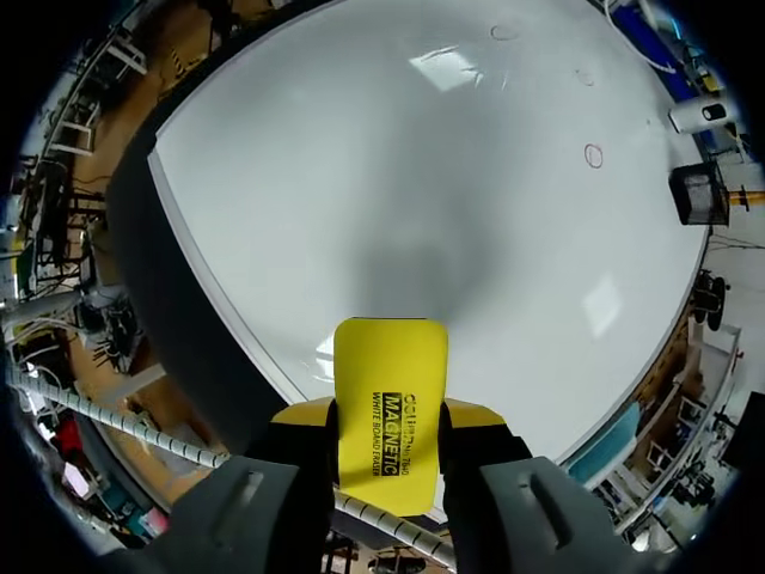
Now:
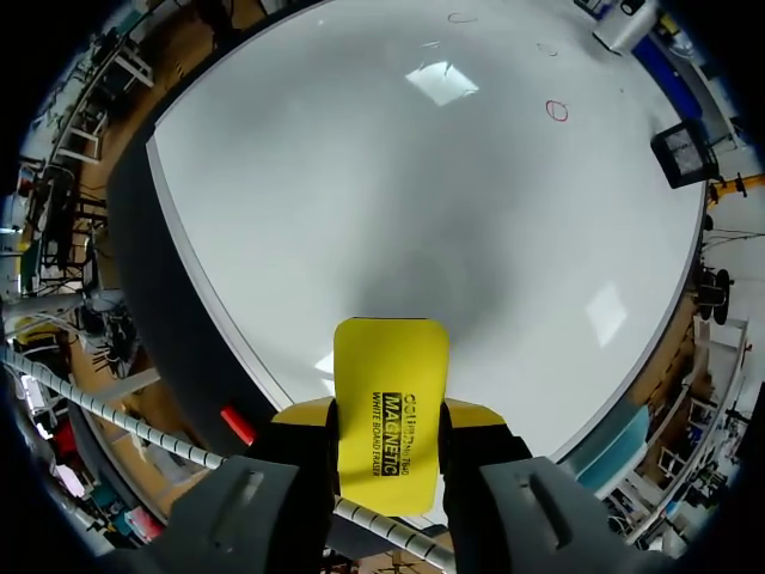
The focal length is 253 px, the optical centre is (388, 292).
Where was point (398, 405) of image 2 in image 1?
moved
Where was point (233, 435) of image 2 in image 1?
hidden
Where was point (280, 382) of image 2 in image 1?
hidden
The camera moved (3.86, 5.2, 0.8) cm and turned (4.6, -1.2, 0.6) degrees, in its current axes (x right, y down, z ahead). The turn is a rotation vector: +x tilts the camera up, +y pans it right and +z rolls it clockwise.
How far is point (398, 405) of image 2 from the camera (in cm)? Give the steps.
Same point in image 1: it moved, so can't triangulate
Depth: about 9.2 cm
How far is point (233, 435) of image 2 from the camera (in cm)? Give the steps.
Same point in image 1: hidden, so can't triangulate
Depth: about 17.7 cm
